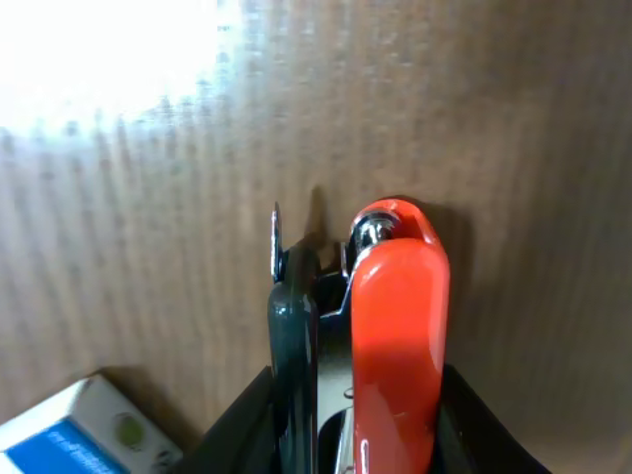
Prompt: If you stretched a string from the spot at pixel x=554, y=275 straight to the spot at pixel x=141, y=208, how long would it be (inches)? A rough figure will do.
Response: About 3 in.

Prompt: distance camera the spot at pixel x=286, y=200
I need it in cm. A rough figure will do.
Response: Depth: 8 cm.

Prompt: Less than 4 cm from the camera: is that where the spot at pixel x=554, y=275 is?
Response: No.

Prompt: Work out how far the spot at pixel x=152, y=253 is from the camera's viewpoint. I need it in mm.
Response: About 89 mm.

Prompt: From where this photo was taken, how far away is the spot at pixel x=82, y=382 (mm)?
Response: 99 mm from the camera.

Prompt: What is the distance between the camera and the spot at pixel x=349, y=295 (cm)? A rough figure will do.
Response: I'd estimate 8 cm.

